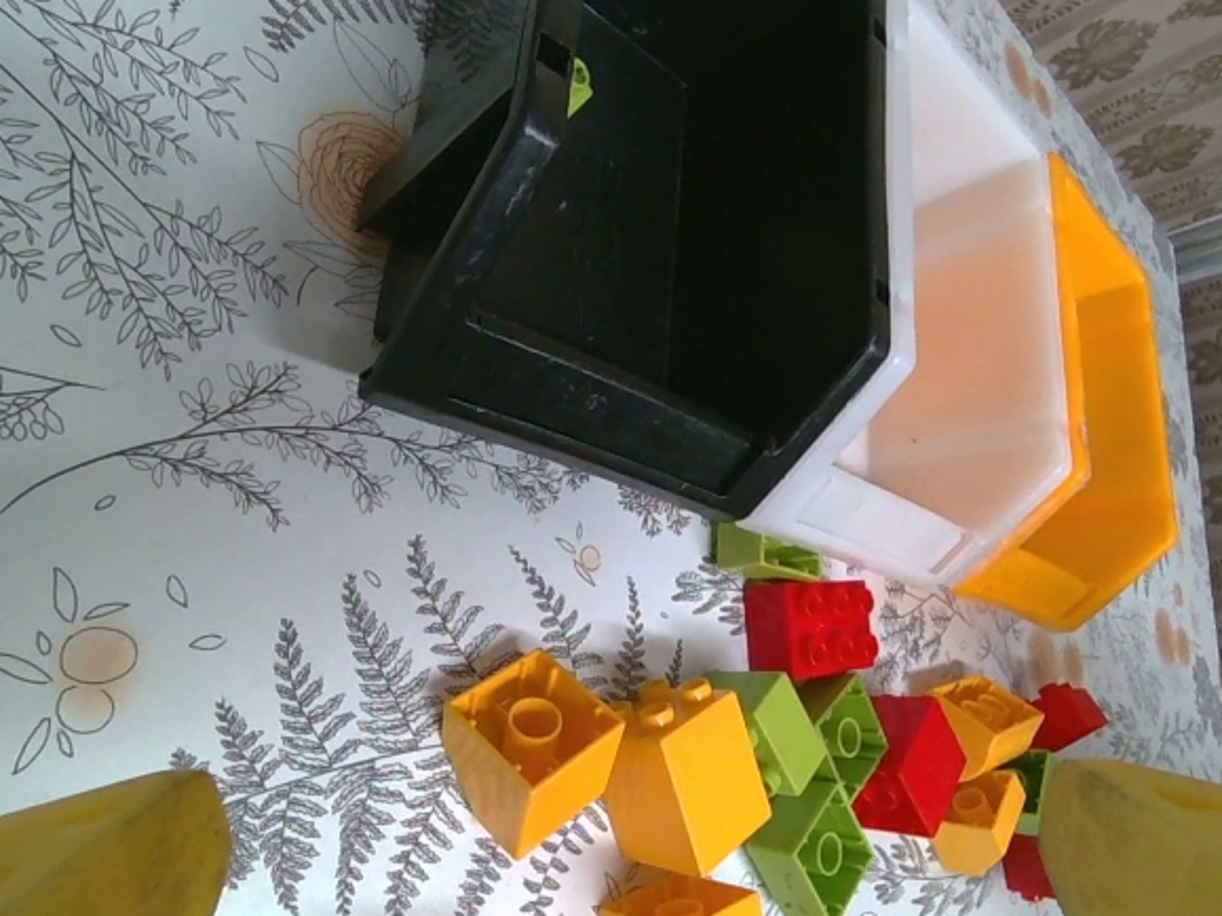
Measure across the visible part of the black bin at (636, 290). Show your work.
Physical size ≈ 13.0 cm
Opposite edges: (393, 255), (885, 255)
Size in pixels = 885 - 393 = 492 px
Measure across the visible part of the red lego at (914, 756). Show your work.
Physical size ≈ 4.8 cm
Opposite edges: (900, 833), (925, 698)
Size in pixels = sqrt((925 - 900)^2 + (833 - 698)^2) = 137 px
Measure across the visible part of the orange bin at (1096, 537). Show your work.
Physical size ≈ 18.2 cm
Opposite edges: (1052, 627), (1134, 255)
Size in pixels = sqrt((1134 - 1052)^2 + (627 - 255)^2) = 381 px
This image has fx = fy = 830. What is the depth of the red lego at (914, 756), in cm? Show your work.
Distance from the camera = focal length * physical size / size in pixels = 830 * 4.8 / 137 = 29.1 cm
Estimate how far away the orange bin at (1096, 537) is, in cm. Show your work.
Distance from the camera = focal length * physical size / size in pixels = 830 * 18.2 / 381 = 39.6 cm
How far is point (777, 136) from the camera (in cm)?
26.0
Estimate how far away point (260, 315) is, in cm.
18.8
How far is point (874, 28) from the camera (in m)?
0.244
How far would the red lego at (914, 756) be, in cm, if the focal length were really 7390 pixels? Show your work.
Distance from the camera = focal length * physical size / size in pixels = 7390 * 4.8 / 137 = 258.9 cm
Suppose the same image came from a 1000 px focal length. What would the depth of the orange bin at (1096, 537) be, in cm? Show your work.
Distance from the camera = focal length * physical size / size in pixels = 1000 * 18.2 / 381 = 47.8 cm
